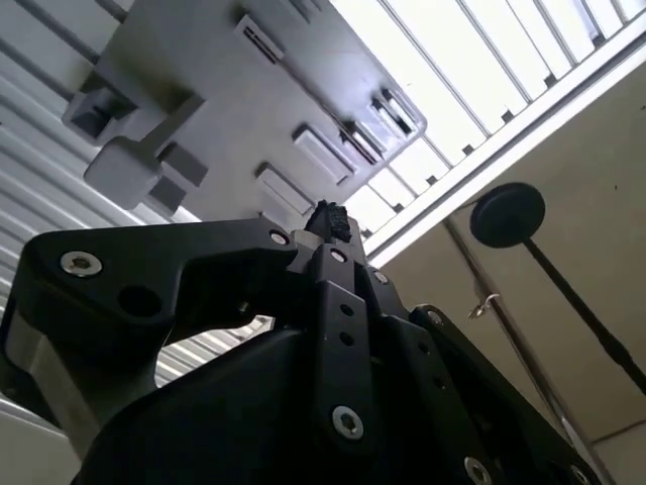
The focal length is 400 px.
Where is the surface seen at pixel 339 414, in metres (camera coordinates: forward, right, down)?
(0.063, 0.003, 0.028)

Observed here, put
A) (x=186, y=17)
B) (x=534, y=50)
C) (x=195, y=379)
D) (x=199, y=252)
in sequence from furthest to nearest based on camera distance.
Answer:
1. (x=534, y=50)
2. (x=186, y=17)
3. (x=199, y=252)
4. (x=195, y=379)

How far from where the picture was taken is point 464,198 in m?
0.368

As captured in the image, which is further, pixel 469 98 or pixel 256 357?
pixel 469 98

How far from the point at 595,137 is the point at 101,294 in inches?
55.22

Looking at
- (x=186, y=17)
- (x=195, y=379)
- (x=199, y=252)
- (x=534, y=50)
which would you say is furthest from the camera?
(x=534, y=50)

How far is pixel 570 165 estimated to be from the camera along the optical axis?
3.924ft

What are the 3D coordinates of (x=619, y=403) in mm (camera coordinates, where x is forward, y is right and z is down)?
(1928, 1450, 790)

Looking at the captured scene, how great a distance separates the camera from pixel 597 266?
142.4 cm

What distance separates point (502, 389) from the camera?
9.4 centimetres

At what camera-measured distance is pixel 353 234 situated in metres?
0.148

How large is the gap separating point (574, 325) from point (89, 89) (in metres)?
1.842

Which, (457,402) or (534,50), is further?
(534,50)

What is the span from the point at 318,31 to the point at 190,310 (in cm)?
25.4

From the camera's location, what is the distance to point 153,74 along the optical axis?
30.1 centimetres

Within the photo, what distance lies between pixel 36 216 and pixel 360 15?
0.337 m

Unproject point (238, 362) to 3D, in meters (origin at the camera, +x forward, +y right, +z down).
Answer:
(0.072, -0.015, 0.022)

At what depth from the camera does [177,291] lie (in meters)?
0.074

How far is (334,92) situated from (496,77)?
0.423ft

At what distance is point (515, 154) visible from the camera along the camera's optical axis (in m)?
0.347

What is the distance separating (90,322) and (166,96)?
289mm

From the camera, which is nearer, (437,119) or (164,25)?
(164,25)

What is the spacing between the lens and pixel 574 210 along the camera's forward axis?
1286mm
